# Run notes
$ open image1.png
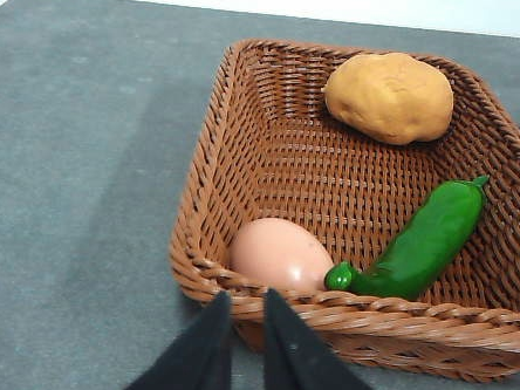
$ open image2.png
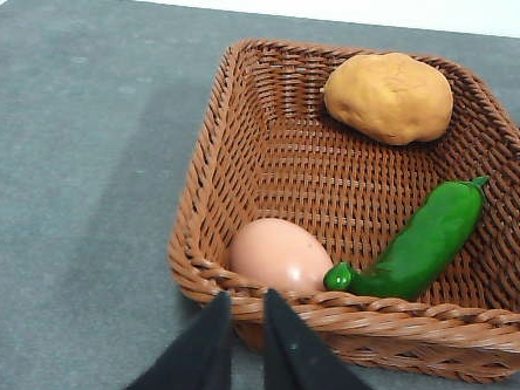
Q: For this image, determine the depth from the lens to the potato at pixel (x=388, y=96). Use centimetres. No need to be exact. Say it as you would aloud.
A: thirty-seven centimetres
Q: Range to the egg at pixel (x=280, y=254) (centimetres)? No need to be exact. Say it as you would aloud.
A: twenty-four centimetres
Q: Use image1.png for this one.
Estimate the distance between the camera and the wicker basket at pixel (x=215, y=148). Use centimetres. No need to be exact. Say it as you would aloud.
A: twenty-nine centimetres
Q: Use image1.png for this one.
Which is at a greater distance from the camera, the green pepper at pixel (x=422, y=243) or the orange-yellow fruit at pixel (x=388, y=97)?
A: the orange-yellow fruit
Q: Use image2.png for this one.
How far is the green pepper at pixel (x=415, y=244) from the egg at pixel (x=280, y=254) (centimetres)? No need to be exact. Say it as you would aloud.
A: eight centimetres
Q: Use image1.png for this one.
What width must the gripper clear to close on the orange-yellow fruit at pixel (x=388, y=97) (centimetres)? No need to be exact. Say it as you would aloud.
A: nine centimetres
